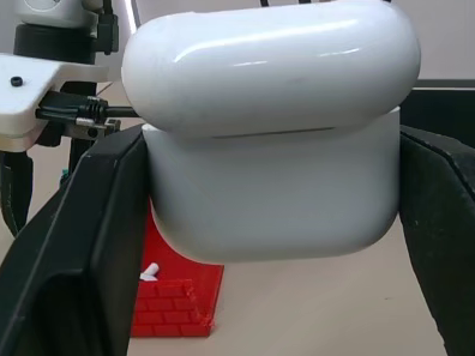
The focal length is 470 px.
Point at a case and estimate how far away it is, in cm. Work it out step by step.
Location: (272, 138)
Endpoints: (146, 144), (398, 122)
Apparent span = √((398 - 146)² + (144 - 122)²) = 253 px
Real span ≈ 4.8 cm
Depth = focal length × real span / apparent span = 470 × 4.8 / 253 = 8.9 cm
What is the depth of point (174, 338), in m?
0.236
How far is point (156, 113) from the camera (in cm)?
8.0
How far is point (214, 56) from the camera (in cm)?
7.7
